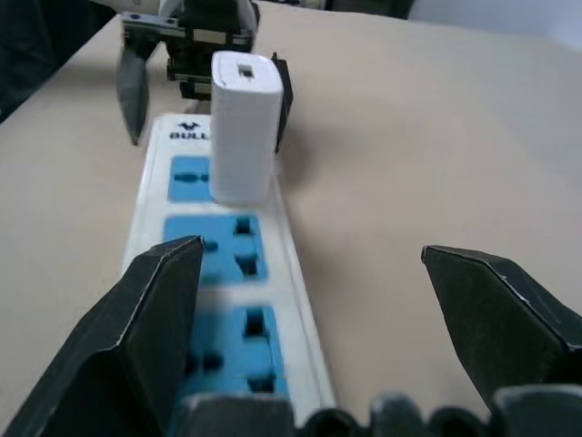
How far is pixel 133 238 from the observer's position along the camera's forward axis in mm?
125

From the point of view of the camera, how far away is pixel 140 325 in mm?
60

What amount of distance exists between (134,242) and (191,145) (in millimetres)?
73

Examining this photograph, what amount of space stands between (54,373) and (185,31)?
0.677 feet

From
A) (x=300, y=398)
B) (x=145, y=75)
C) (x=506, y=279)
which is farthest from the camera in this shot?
(x=145, y=75)

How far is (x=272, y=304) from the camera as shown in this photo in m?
0.12

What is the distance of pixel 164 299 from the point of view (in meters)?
0.07

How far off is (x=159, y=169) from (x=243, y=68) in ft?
0.19

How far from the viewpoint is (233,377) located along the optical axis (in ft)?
0.32

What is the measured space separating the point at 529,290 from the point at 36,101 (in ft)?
1.05

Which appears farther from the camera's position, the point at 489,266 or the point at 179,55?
the point at 179,55

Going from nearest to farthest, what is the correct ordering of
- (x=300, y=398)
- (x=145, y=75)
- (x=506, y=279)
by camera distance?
(x=506, y=279), (x=300, y=398), (x=145, y=75)

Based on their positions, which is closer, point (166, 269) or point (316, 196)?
point (166, 269)

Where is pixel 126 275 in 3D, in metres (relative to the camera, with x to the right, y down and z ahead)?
(-0.031, 0.011, 0.070)

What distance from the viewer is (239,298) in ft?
0.39

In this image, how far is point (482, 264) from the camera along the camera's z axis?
7.6 cm

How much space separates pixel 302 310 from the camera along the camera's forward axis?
0.12 meters

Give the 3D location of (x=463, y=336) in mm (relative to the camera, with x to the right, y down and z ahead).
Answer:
(41, 28, 83)

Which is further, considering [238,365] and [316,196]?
[316,196]

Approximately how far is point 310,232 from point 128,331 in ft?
0.45

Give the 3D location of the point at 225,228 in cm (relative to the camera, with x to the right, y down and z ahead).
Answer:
(-2.4, 0.4, 14.1)

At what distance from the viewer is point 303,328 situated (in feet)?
0.38

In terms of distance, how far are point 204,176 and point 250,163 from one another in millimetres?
31
